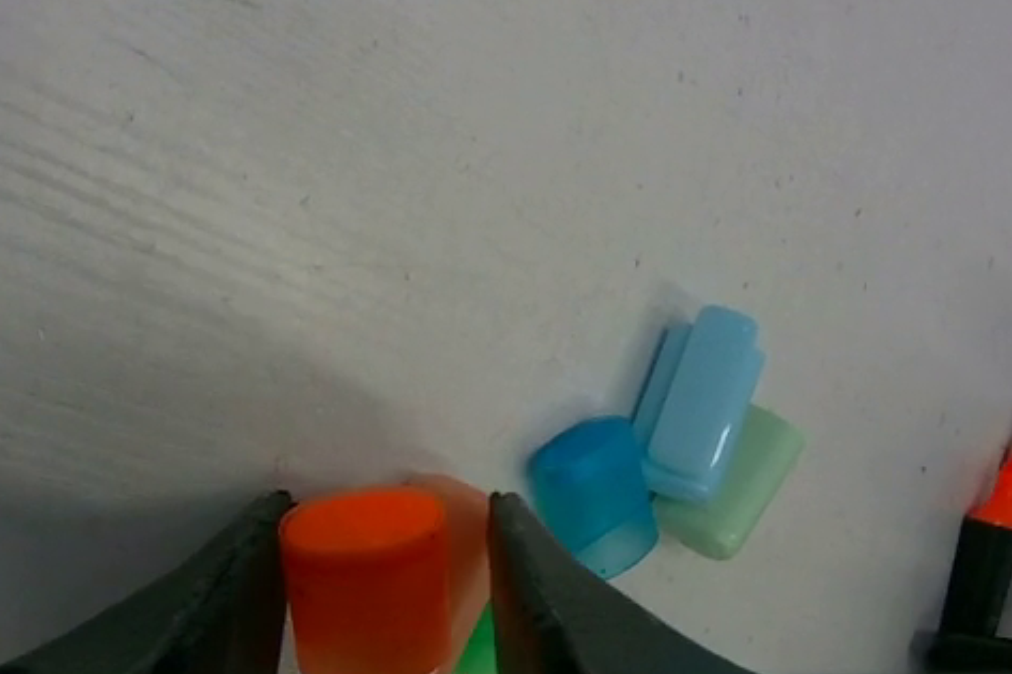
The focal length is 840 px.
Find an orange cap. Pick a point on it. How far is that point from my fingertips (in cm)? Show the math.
Where the fingertips would meet: at (401, 508), depth: about 14.8 cm
Orange cap: at (364, 555), depth: about 12.4 cm
Forward = object depth - fingertip depth = 12.4 - 14.8 = -2.4 cm
Right of the fingertips: about -0.4 cm
Down from the fingertips: about 0.3 cm
Total distance = sqrt(forward^2 + right^2 + down^2) = sqrt((-2.4)^2 + (-0.4)^2 + 0.3^2) = 2.5 cm
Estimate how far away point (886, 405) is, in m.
0.28
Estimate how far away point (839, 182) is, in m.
0.25
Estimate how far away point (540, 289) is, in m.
0.18
